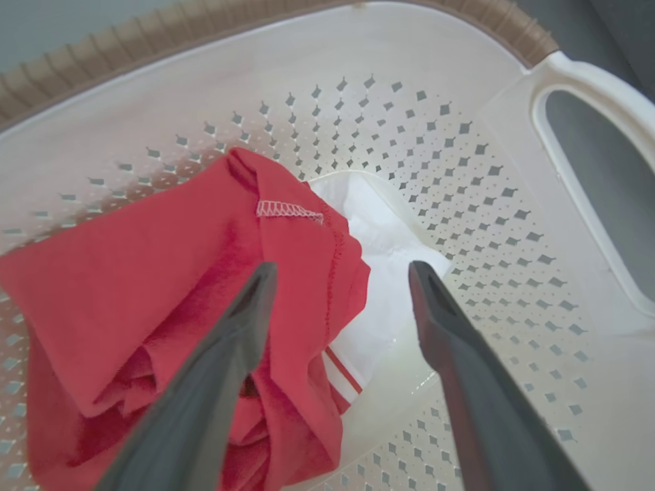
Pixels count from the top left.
Is pixel [367, 254] nearer the camera than pixel [65, 99], or is it the reverse?
A) pixel [65, 99] B) pixel [367, 254]
A
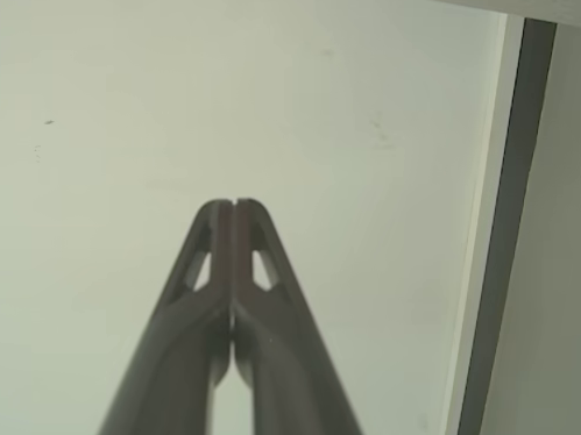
Is pixel [125, 165] nearer the camera than pixel [483, 307], or is it the reverse?
A) pixel [483, 307] B) pixel [125, 165]
B
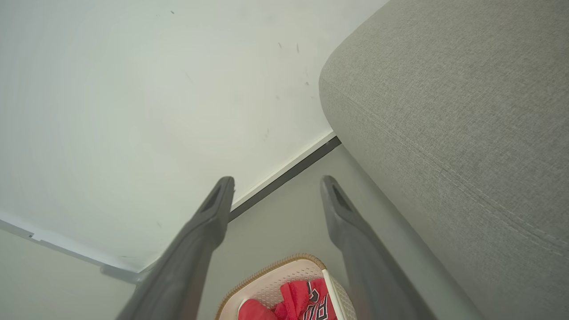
Is pixel [497, 208] nearer the camera than pixel [200, 252], or is it the reverse?
A) pixel [200, 252] B) pixel [497, 208]
A
